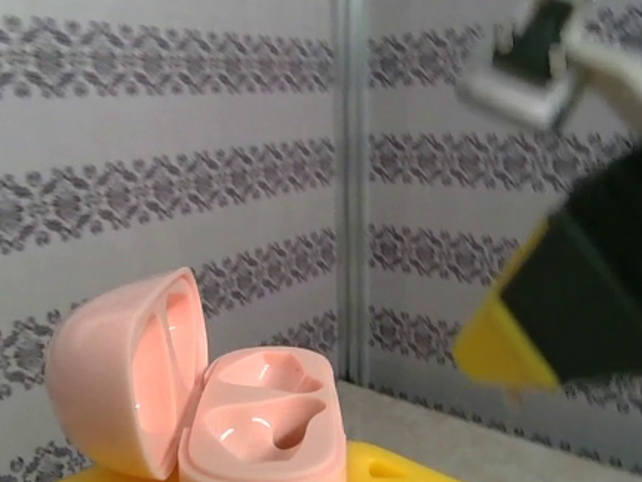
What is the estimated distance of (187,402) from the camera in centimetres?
7.9

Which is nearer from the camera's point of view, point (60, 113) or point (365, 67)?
point (60, 113)

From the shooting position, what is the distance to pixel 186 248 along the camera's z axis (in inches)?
26.46

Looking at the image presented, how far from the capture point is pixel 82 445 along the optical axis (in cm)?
6.5

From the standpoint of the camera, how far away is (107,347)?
62mm

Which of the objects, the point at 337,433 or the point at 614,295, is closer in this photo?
the point at 337,433

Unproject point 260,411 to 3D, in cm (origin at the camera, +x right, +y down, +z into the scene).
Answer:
(-0.8, 2.2, 7.4)

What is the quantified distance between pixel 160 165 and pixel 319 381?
582 mm

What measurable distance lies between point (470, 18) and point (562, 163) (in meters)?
0.21

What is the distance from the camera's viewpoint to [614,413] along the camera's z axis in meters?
0.75

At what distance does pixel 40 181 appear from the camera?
51.9 centimetres

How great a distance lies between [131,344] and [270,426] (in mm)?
21

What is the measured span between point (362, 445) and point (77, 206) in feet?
1.75

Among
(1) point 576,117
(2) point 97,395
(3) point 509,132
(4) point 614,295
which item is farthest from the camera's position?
(3) point 509,132

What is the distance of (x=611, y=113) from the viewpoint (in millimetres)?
689

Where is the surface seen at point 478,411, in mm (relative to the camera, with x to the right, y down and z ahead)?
(226, 247, 861)

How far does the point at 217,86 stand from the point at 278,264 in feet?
0.84

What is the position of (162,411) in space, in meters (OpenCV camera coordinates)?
(-0.020, 0.021, 0.070)

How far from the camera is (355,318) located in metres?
0.94

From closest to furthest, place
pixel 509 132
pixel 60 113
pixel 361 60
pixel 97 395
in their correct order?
pixel 97 395, pixel 60 113, pixel 509 132, pixel 361 60

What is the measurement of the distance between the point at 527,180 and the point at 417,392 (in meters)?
0.36

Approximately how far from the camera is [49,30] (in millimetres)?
513

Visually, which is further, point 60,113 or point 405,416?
point 405,416
